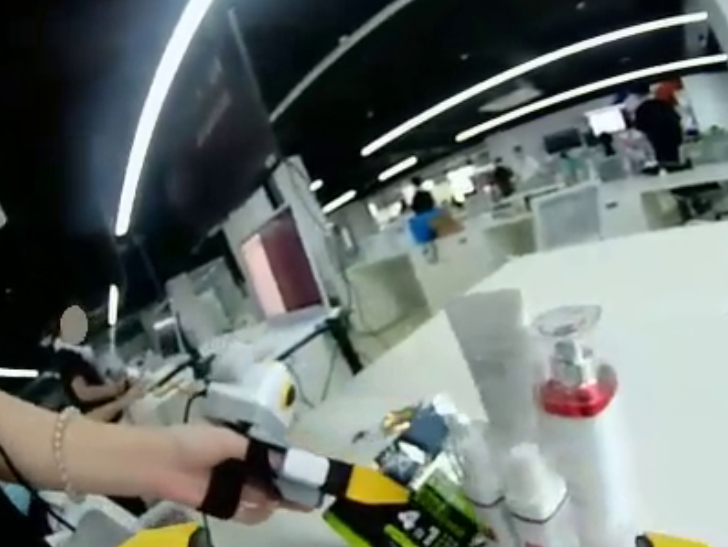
**If you measured from the camera, would point [233, 154] or the red collar at [578, 403] be closer?**
Between point [233, 154] and the red collar at [578, 403], the one more in the foreground is the red collar at [578, 403].

**From where the camera stands, is point [681, 355] or the tall white tube at [492, 361] closer?**
From the camera's viewpoint, the closer of point [681, 355] and the tall white tube at [492, 361] is the tall white tube at [492, 361].

**whats closer to the camera point [229, 189] or point [299, 504]**
Between point [299, 504] and point [229, 189], the nearer to the camera turns out to be point [299, 504].

